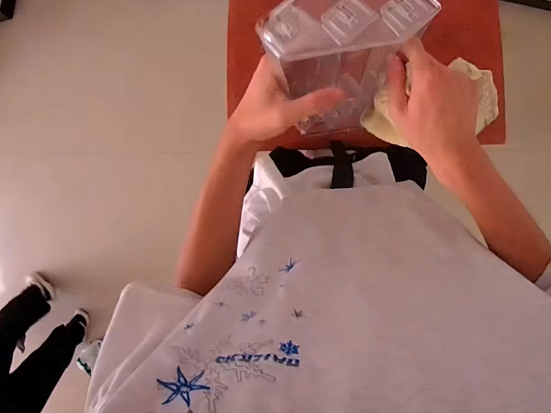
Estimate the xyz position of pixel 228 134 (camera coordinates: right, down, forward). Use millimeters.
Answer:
(-52, -77, 384)

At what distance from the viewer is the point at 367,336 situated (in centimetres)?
25.6

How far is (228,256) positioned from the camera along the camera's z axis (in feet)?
1.459

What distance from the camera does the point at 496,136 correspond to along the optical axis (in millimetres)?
775

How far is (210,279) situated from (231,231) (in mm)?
65

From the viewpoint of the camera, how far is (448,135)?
0.315 metres

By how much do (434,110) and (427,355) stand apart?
225mm

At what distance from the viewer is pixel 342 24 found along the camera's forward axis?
0.233 m

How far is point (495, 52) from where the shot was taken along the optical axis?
28.19 inches

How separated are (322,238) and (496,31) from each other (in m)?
0.754

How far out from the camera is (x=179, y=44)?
1.844 metres

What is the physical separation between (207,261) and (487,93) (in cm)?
39.5

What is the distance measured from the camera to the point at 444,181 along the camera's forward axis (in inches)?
13.48

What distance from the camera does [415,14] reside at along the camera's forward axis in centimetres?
22.6

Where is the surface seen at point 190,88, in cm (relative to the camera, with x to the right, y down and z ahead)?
(-54.1, -69.5, 208.2)

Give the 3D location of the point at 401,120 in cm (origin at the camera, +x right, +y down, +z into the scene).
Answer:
(12.3, -8.5, 33.3)

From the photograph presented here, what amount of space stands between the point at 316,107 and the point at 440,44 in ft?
1.982
